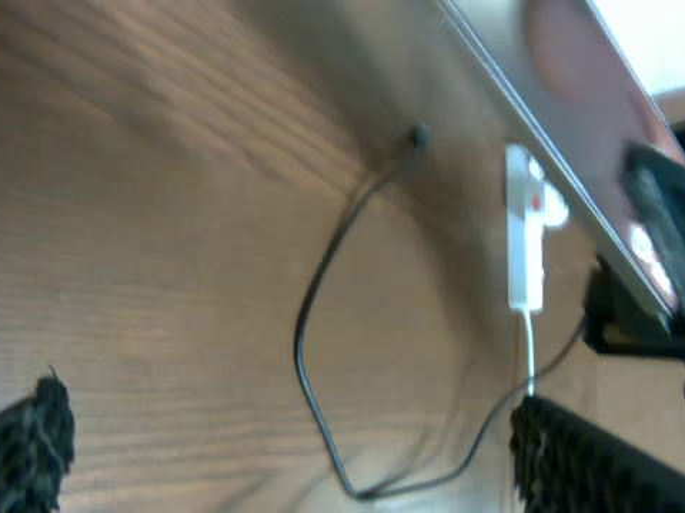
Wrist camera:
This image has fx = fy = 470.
Lining up with the phone at <577, 107> — what's the left/right and up/down move for the gripper? No need to be exact. Answer: For the TCP to aim directly at the phone at <577, 107>, the required in-plane correction is 0.10 meters right and 0.05 meters up.
Would a 0.06 meters advance of the TCP along its approach vector fall short of the phone at <577, 107>? Answer: yes
